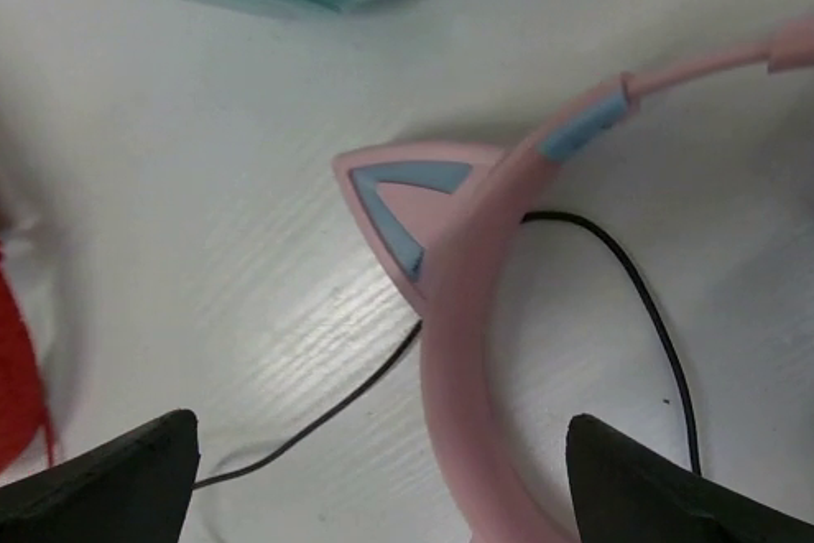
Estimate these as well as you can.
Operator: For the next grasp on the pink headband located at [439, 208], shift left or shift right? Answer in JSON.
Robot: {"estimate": "right"}
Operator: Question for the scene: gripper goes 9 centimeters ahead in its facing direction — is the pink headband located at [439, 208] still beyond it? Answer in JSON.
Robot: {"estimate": false}
